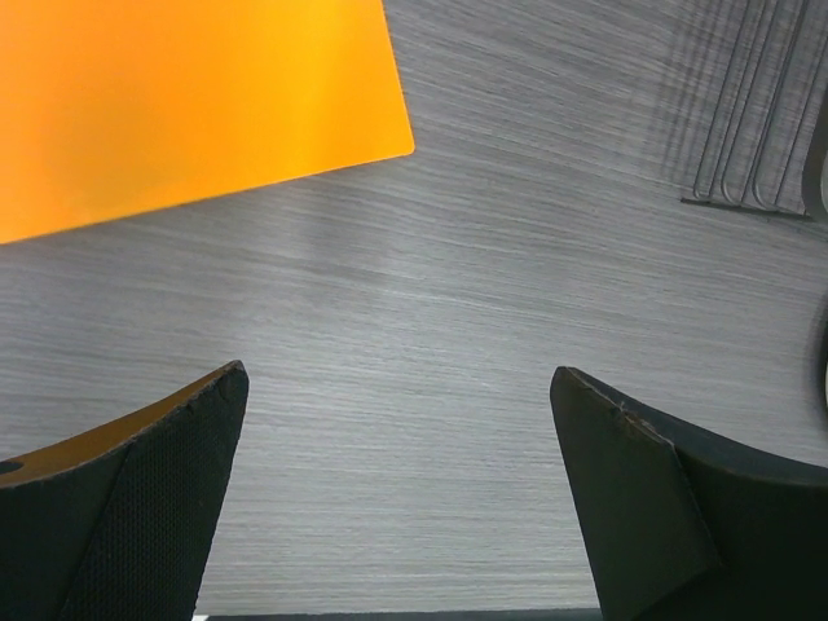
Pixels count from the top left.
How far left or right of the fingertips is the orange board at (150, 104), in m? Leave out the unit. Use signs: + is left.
0.128

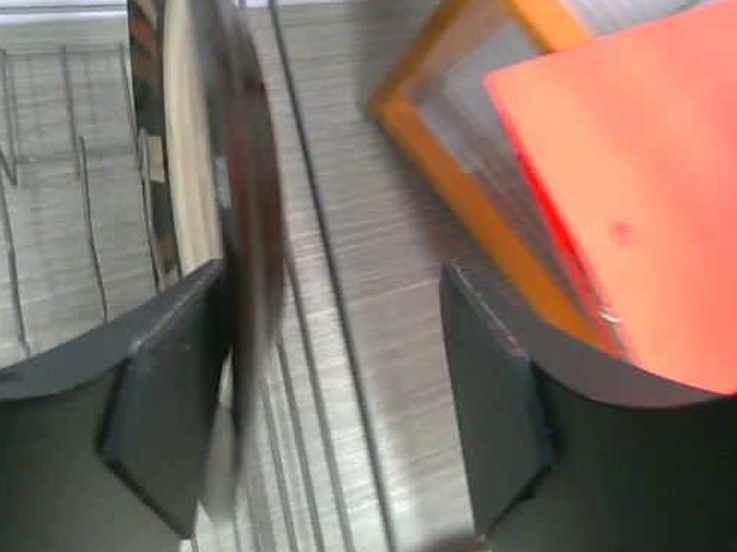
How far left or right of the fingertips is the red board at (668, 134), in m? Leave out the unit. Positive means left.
-0.133

